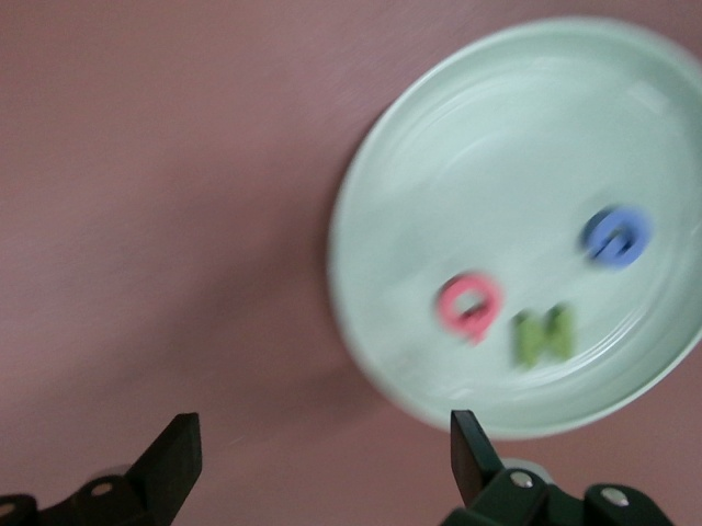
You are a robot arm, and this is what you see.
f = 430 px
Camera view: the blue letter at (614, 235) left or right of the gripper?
Right

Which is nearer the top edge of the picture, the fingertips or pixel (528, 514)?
The fingertips

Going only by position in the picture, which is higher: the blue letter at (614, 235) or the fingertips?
The blue letter at (614, 235)

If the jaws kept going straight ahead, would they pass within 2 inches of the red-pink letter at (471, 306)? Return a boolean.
False

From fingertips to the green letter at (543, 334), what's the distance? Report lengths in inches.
About 5.3 inches

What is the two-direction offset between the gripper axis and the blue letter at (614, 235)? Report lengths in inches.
Right: 5.7 inches, up: 2.7 inches

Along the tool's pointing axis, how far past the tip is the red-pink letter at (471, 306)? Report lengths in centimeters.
About 6.6 centimeters

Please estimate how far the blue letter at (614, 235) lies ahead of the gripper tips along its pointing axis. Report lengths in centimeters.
About 6.0 centimeters

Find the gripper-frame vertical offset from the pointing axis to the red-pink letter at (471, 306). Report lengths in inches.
Up: 1.2 inches

